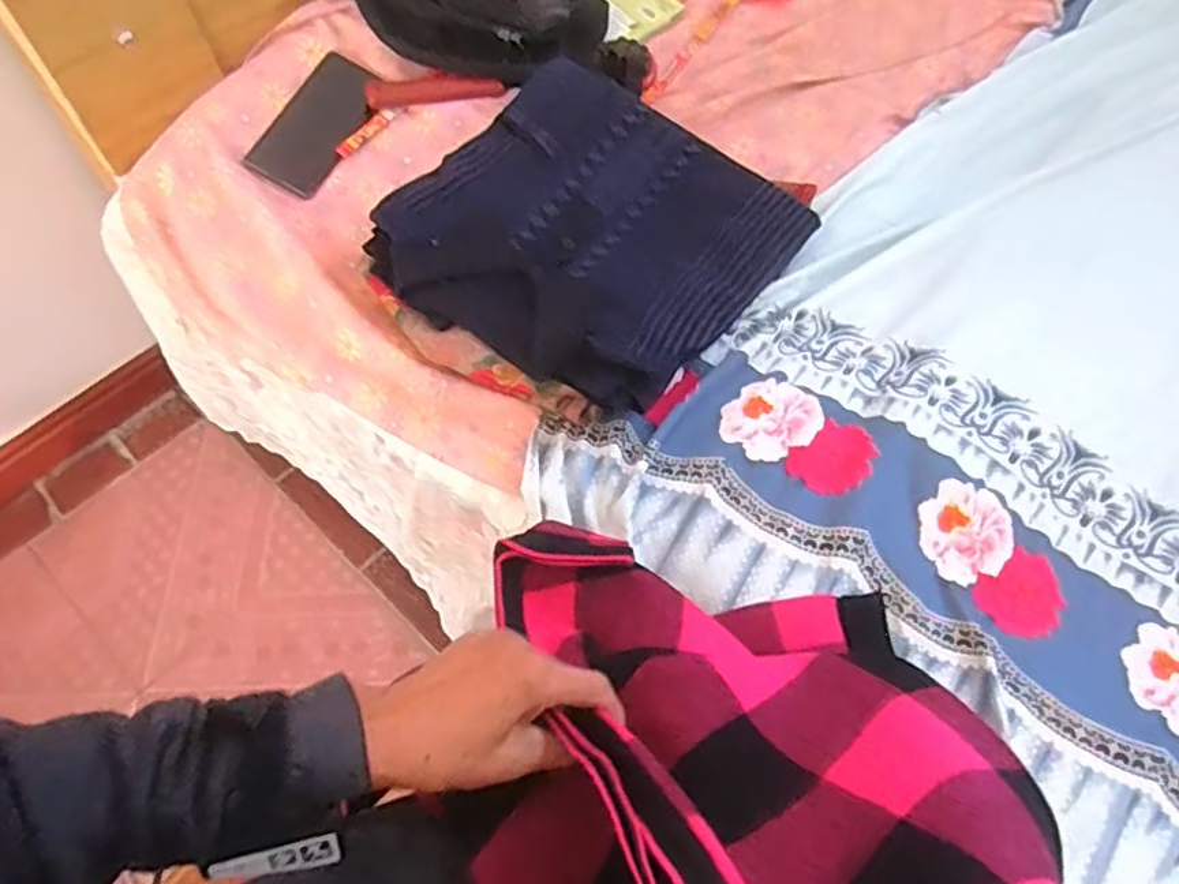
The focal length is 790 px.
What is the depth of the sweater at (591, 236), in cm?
74.8
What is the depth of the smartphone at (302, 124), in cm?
81.5
